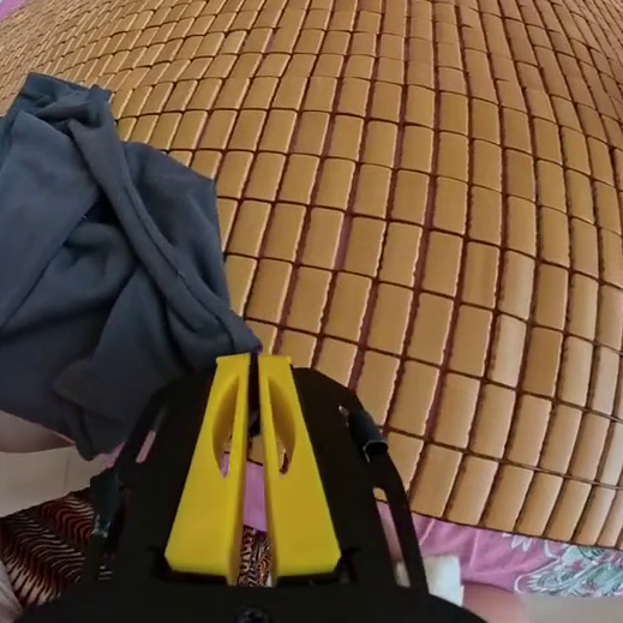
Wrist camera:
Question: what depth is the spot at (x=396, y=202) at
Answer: 21 centimeters

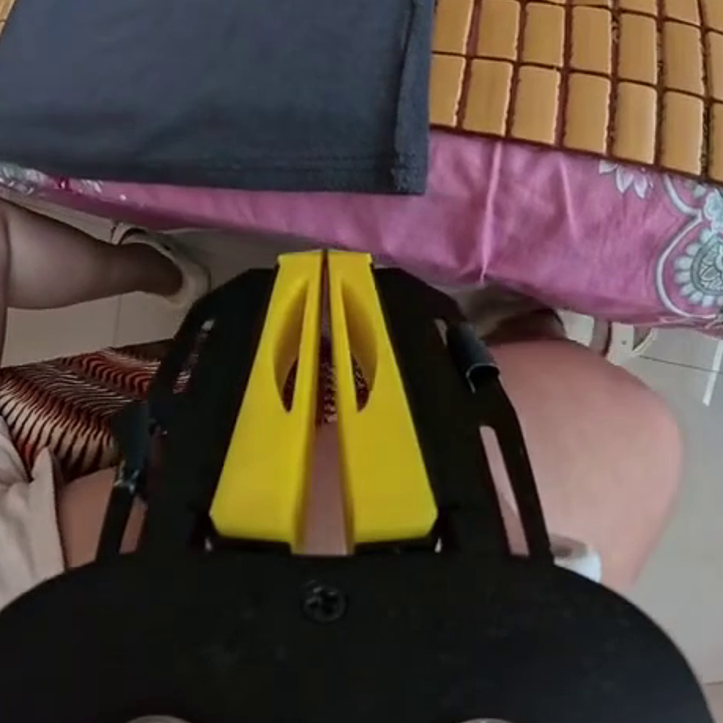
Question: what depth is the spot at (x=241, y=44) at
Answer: 21 centimeters

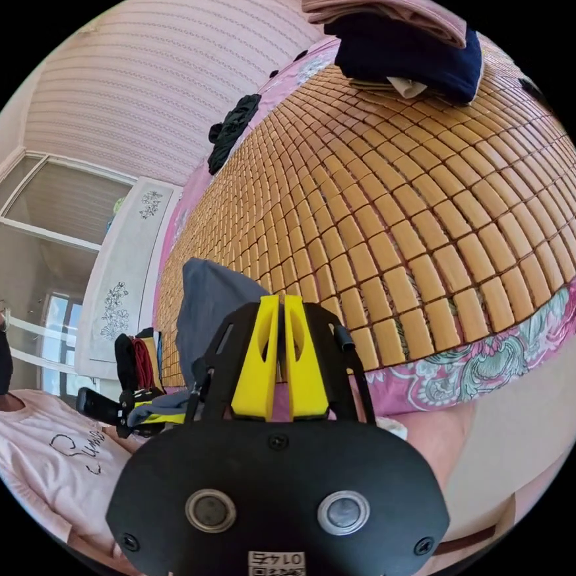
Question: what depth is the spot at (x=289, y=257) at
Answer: 26 centimeters

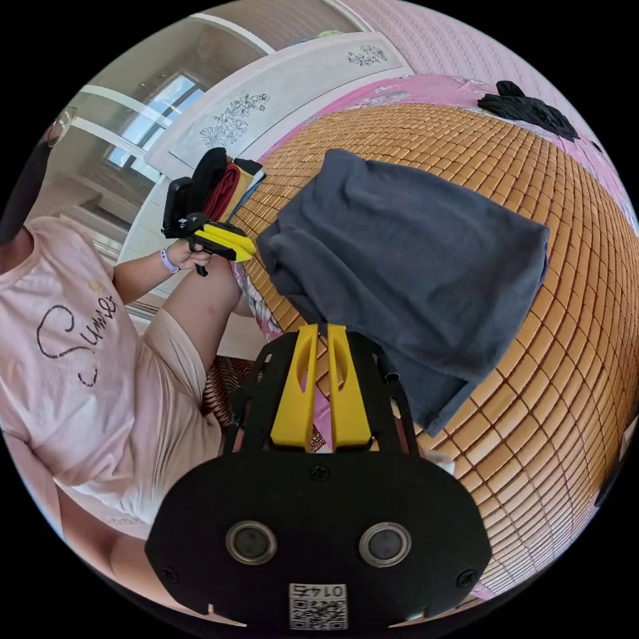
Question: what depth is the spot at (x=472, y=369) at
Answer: 14 centimeters

